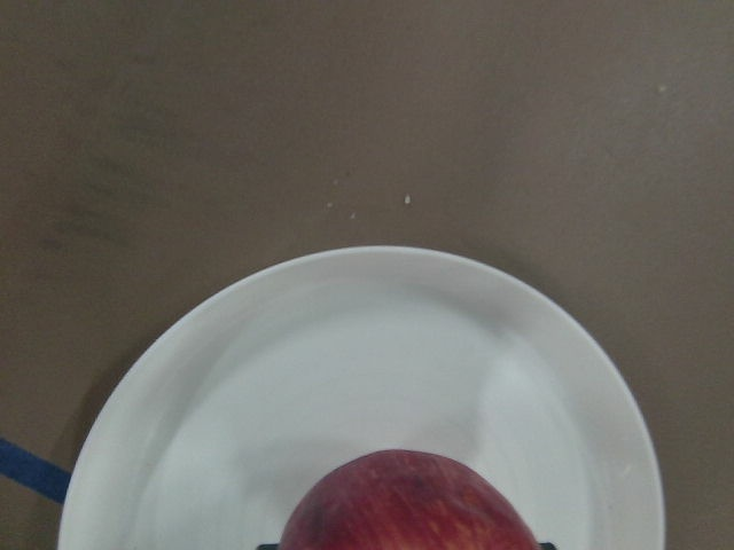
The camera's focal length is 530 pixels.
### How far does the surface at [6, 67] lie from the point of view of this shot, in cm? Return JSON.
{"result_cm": 15.4}

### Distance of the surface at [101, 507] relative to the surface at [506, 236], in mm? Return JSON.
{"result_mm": 144}

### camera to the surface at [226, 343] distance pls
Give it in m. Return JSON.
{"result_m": 0.157}

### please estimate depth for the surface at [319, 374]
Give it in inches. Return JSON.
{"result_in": 6.4}

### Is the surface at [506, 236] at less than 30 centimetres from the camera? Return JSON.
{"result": true}

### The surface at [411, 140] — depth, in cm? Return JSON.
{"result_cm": 16.5}

